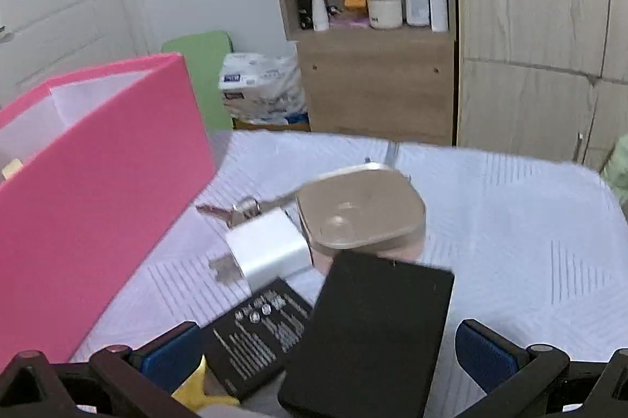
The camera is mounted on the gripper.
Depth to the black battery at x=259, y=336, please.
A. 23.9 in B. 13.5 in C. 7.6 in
C
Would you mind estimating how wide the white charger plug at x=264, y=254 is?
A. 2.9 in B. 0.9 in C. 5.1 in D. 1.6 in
D
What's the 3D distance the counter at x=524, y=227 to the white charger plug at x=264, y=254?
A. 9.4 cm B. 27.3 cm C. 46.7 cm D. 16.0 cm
D
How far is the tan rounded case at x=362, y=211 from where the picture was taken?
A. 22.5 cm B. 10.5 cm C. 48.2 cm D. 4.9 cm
A
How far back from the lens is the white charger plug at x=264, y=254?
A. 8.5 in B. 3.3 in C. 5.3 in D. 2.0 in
A
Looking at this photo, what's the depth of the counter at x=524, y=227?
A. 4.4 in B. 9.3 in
B
